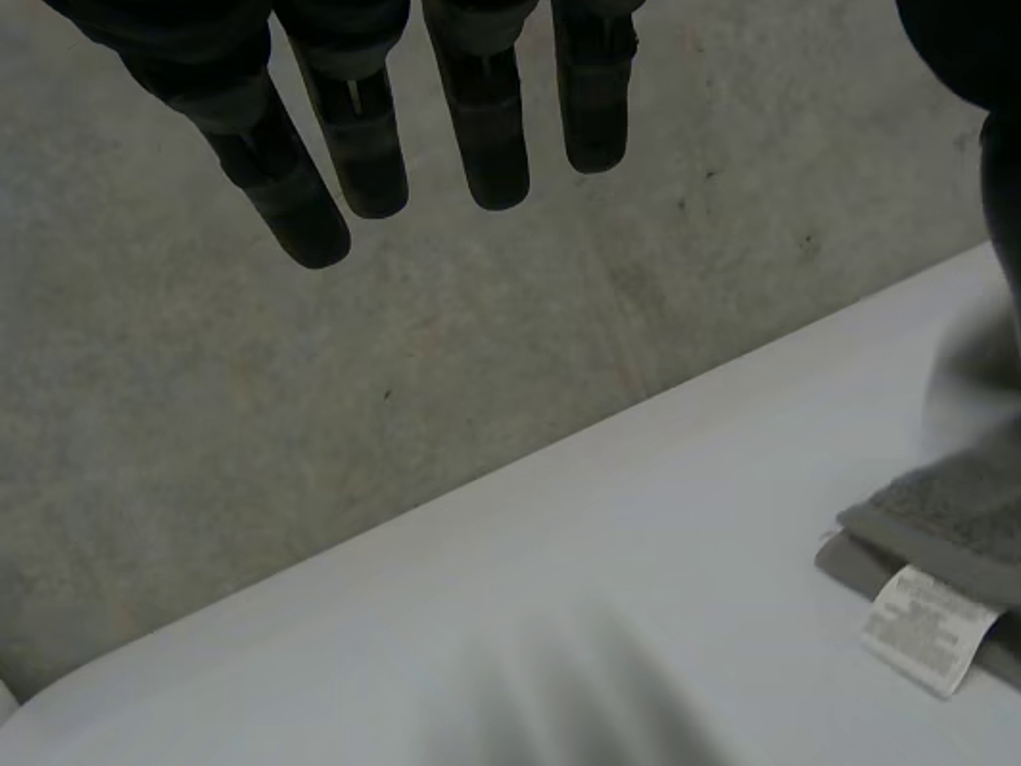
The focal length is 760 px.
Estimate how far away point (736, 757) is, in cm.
25.2
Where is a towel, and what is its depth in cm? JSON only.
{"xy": [960, 536], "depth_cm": 29.3}
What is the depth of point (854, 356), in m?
0.591
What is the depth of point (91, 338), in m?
0.564
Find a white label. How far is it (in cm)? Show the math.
Pixel: (926, 632)
Edge pixels: (878, 597), (973, 654)
Size in pixels = sqrt((973 - 878)^2 + (654 - 597)^2) = 111 px
Real size ≈ 4.1 cm
Depth = focal length * real size / size in pixels = 760 * 4.1 / 111 = 28.1 cm
